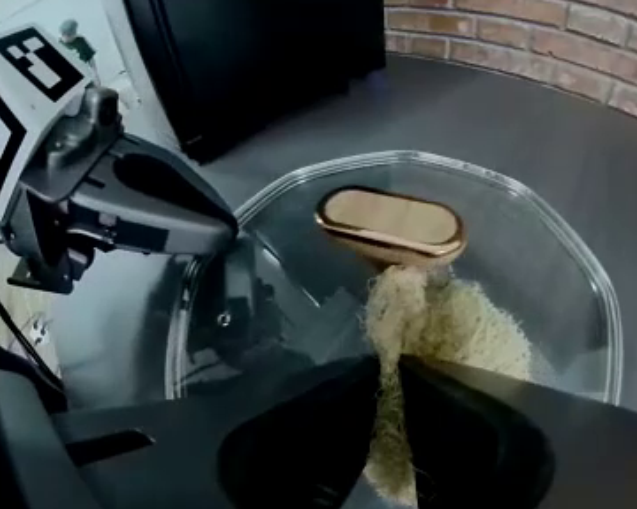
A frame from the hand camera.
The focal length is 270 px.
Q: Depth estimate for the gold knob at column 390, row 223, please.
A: 115 mm
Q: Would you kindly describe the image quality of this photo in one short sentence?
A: The image is somewhat soft and lacks fine detail, but the main objects are still easy to make out.
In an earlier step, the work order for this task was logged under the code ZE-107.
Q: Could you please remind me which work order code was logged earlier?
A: ZE-107
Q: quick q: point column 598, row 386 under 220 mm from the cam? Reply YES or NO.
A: YES
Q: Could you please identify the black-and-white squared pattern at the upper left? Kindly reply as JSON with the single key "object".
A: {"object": "fiducial marker"}
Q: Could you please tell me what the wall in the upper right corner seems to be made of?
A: Reddish-brown brick
